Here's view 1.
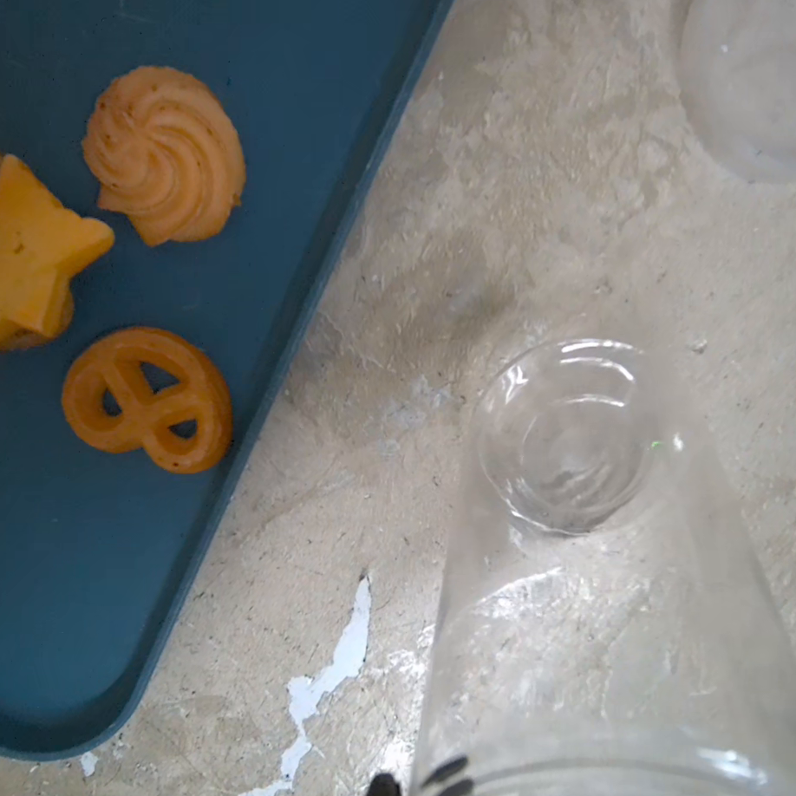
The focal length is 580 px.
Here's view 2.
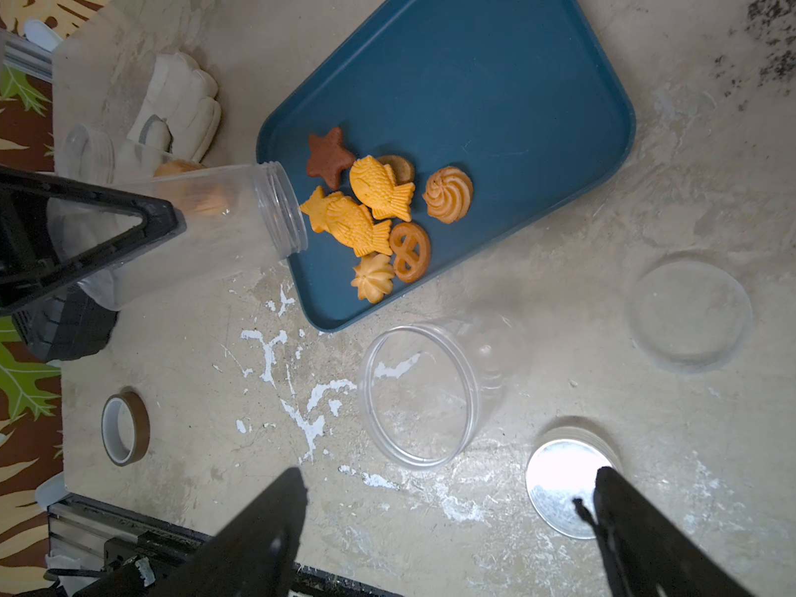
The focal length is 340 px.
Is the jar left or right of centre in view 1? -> right
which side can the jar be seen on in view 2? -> left
